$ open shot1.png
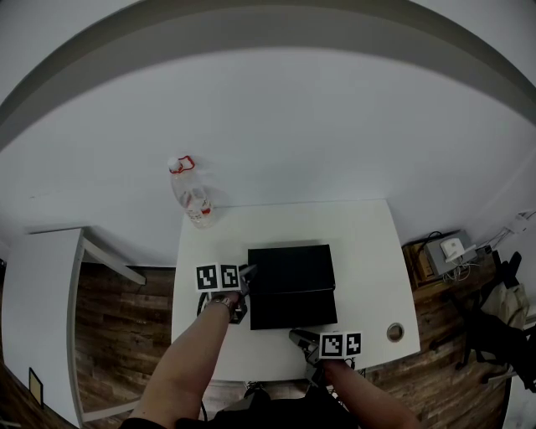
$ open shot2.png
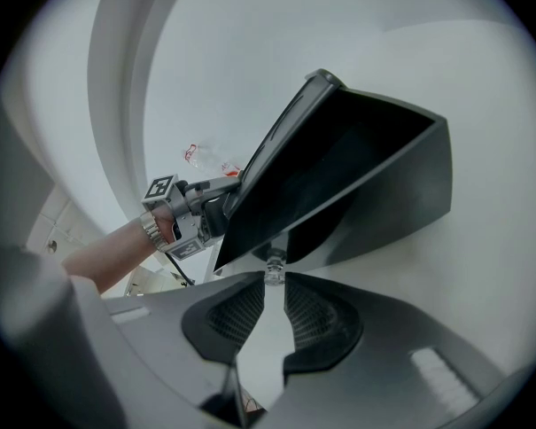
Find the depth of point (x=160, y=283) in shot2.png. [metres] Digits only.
2.876
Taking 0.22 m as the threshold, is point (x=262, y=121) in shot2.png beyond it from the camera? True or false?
true
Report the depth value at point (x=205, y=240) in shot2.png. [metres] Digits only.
0.245
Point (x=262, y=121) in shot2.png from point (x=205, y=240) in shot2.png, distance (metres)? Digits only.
0.389
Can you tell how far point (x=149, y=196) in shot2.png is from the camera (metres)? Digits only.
0.197
